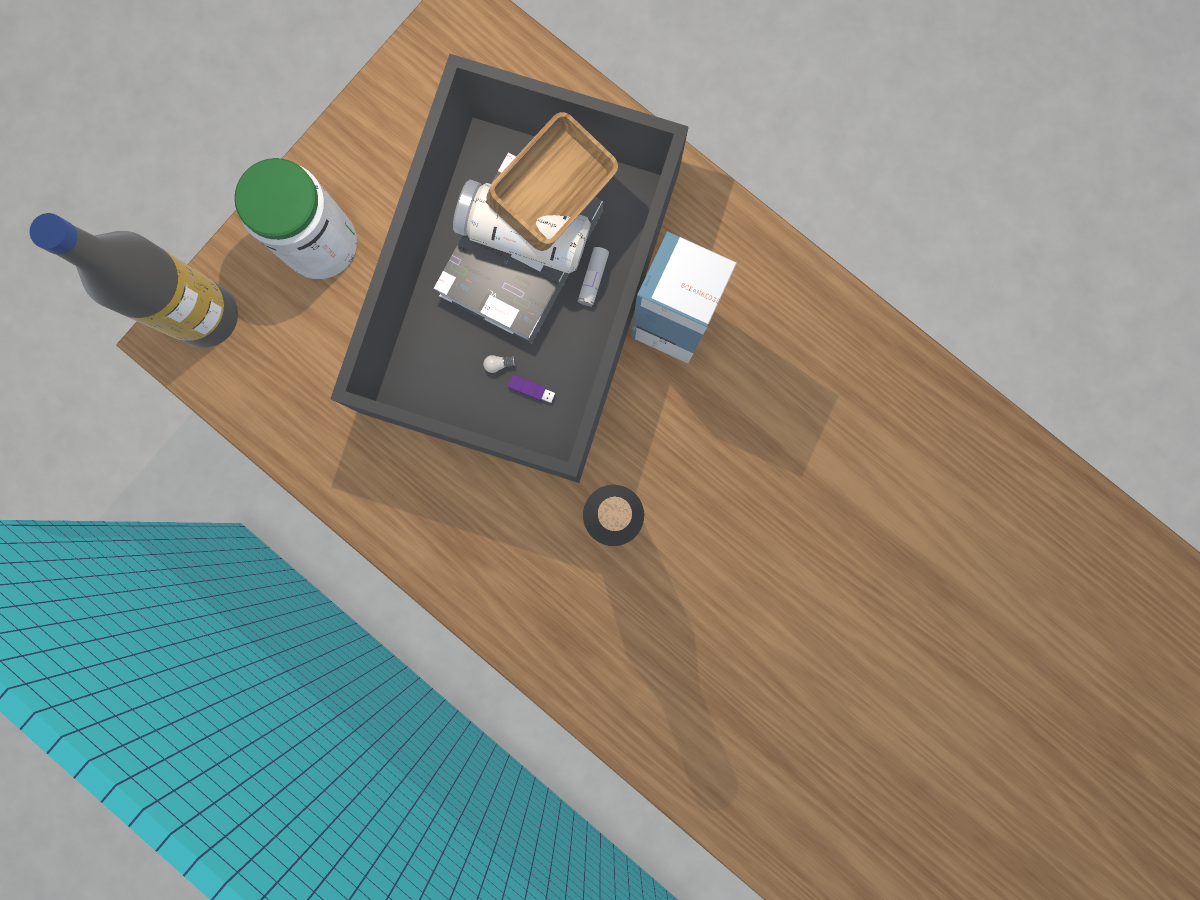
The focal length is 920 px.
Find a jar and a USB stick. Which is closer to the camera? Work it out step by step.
Jar: pixel (295, 218), depth ~ 91.1 cm
USB stick: pixel (530, 389), depth ~ 103.8 cm
Compare the depths: 91.1 < 103.8
Closer: jar
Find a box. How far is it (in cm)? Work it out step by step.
Position in the image: (679, 296)
Edge pixels: (644, 281), (712, 313)
Apparent size = sqrt((712 - 644)**2 + (313 - 281)**2) = 75 px
True size ~ 7.0 cm
Depth = focal length * true size / apparent size = 920 * 7.0 / 75 = 85.9 cm
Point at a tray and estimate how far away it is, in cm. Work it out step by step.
Position in the image: (551, 179)
Edge pixels: (520, 152), (582, 209)
Apparent size = sqrt((582 - 520)**2 + (209 - 152)**2) = 84 px
True size ~ 8.7 cm
Depth = focal length * true size / apparent size = 920 * 8.7 / 84 = 95.3 cm
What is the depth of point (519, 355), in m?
1.050
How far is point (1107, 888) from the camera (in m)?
1.002
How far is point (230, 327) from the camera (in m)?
1.046
